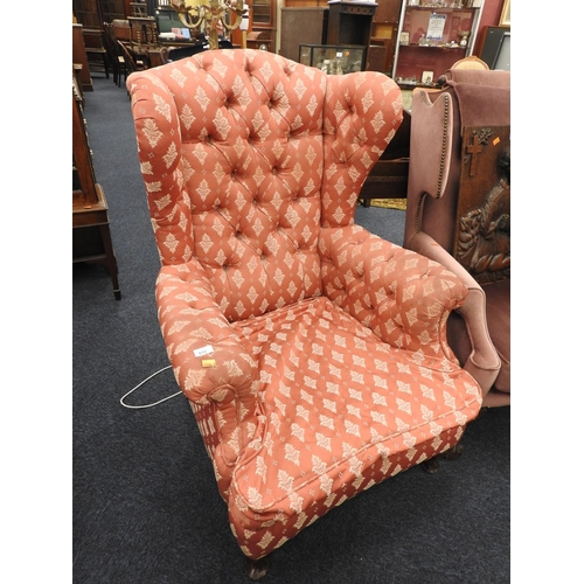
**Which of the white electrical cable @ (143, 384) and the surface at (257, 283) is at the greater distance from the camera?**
the white electrical cable @ (143, 384)

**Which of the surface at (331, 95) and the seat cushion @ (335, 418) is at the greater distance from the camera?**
the surface at (331, 95)

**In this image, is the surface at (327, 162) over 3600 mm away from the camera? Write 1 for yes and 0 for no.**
0

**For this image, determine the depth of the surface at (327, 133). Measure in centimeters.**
159.1 cm

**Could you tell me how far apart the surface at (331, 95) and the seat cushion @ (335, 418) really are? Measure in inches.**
34.0 in

